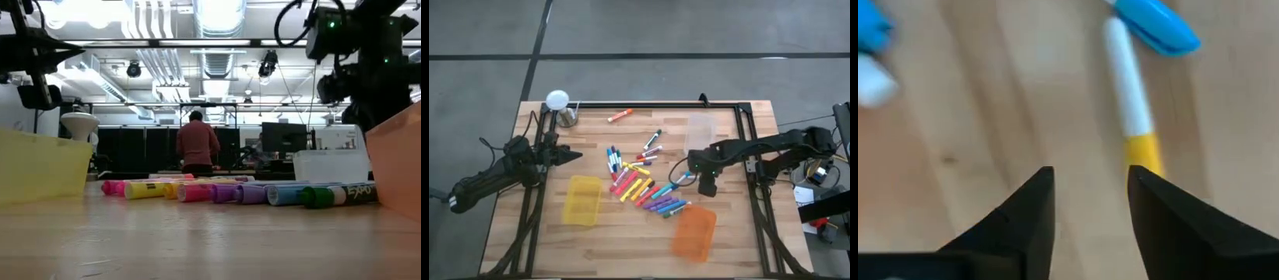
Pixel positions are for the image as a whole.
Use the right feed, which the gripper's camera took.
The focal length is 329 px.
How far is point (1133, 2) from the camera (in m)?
0.131
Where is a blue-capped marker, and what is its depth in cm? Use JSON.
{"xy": [1134, 4], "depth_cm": 13.1}
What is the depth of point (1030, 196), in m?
0.083
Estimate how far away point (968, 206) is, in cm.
16.8
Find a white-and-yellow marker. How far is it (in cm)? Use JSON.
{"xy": [1130, 100], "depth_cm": 14.5}
